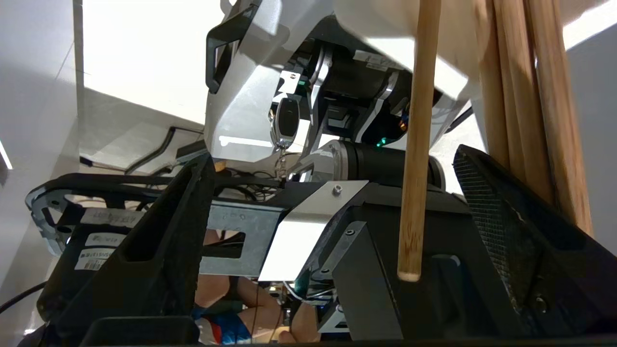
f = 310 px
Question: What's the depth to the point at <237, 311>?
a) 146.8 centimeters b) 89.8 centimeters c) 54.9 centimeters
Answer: a) 146.8 centimeters

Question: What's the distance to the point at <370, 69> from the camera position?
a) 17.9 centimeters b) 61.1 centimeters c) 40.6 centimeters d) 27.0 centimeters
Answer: b) 61.1 centimeters

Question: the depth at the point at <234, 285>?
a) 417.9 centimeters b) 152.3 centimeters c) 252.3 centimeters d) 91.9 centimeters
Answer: b) 152.3 centimeters

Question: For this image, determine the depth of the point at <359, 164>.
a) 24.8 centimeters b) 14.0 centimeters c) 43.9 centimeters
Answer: c) 43.9 centimeters

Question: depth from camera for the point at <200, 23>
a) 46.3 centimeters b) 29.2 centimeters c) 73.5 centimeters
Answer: c) 73.5 centimeters

